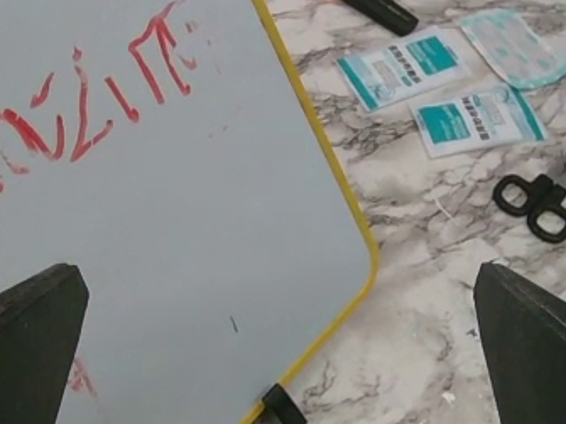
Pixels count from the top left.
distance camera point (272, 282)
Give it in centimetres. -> Maybe 36.2 cm.
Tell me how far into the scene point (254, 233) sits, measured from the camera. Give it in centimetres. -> Close to 34.8 cm.
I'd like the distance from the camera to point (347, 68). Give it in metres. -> 0.537 m.
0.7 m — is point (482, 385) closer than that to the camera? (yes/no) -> yes
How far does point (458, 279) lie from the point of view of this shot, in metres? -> I'd say 0.446 m.
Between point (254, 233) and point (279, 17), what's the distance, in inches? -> They're about 11.1 in apart.
